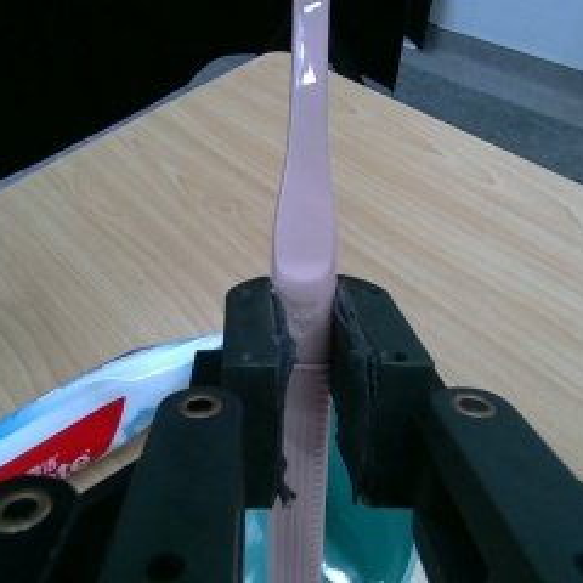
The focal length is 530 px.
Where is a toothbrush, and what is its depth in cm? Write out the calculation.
Position in the image: (309, 285)
Endpoints: (274, 291), (333, 291)
Apparent size = 333 − 274 = 59 px
Real size ≈ 1.0 cm
Distance = focal length × real size ÷ apparent size = 530 × 1.0 ÷ 59 = 9.0 cm
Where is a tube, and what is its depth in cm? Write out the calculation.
Position in the image: (81, 421)
Endpoints: (28, 406), (66, 474)
Apparent size = √((66 − 28)² + (474 − 406)²) = 78 px
Real size ≈ 4.0 cm
Distance = focal length × real size ÷ apparent size = 530 × 4.0 ÷ 78 = 27.2 cm
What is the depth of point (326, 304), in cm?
9.3
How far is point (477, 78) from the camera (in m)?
1.58
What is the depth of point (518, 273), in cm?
34.4
